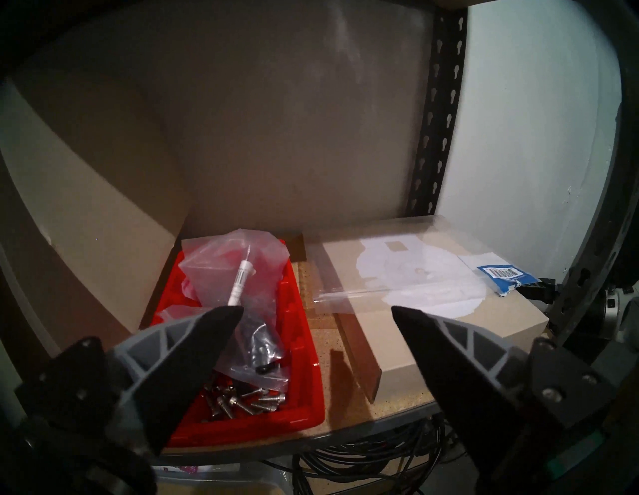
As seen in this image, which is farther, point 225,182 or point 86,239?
point 225,182

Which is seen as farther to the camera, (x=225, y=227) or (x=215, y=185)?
(x=225, y=227)

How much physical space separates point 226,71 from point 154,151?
144 millimetres

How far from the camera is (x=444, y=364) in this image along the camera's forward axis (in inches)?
2.99

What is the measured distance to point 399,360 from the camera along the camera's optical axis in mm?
163

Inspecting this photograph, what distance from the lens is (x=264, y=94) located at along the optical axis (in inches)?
12.48

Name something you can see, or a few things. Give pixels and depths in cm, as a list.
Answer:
- red bin (304, 349): 14.2 cm
- particleboard shelf (349, 411): 17.3 cm

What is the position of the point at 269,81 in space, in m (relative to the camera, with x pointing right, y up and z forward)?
(-0.065, 0.225, 0.310)

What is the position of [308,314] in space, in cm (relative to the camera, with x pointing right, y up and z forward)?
(-1.0, -7.4, 25.8)

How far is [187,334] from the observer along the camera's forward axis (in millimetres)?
80

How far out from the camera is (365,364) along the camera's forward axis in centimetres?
18.4

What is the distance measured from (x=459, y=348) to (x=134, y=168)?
0.26 meters

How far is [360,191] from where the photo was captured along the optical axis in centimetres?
43.0

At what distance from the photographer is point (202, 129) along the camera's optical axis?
31.9 cm

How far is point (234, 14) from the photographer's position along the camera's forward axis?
252 millimetres

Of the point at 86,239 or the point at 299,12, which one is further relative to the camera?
the point at 299,12

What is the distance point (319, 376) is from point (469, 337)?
0.09 meters

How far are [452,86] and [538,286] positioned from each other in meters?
0.37
